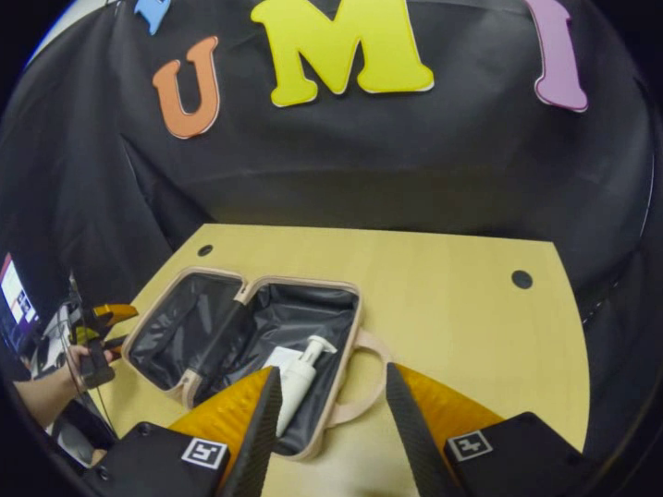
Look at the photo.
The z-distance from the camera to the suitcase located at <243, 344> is 51.1 centimeters.
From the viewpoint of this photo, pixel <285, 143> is 71.1 centimeters away.
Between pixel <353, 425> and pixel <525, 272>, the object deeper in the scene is pixel <525, 272>.
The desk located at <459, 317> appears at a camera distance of 51.9 centimeters.
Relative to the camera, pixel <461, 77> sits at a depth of 50.6 centimeters.
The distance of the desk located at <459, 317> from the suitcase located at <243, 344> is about 40.3 centimeters.
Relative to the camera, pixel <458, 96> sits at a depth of 53.8 centimeters.
